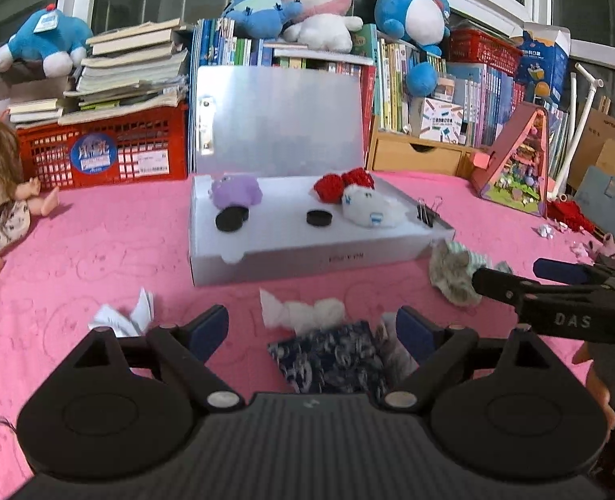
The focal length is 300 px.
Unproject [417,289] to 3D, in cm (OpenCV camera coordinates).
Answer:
(11.2, 4.0, 29.0)

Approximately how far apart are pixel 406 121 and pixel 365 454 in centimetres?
72.0

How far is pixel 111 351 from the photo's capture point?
0.241 feet

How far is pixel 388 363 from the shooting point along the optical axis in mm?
180

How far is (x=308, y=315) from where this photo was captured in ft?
0.69

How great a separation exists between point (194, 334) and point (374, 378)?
110 mm

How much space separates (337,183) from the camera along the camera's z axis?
16.98 inches

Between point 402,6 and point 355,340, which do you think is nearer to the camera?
point 355,340

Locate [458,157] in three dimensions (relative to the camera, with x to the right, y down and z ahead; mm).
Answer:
(367, -223, 639)

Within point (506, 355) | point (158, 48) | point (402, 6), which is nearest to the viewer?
point (506, 355)

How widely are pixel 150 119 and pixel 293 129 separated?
0.859ft

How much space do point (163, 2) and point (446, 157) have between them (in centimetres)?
87.0

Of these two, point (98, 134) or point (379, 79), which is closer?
point (98, 134)

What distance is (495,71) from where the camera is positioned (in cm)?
57.3

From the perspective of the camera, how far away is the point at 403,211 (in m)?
0.39

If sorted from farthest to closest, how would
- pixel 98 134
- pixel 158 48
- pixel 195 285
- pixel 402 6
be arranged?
pixel 402 6, pixel 98 134, pixel 158 48, pixel 195 285

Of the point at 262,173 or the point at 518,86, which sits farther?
the point at 518,86

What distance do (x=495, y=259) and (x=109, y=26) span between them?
106.8 centimetres

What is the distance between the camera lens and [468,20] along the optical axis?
0.52 m

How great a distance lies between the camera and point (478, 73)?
0.56 m

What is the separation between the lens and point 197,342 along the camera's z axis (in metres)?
0.10

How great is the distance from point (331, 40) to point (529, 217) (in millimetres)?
567

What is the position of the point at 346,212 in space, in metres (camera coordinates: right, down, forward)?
(0.052, -0.050, 0.398)
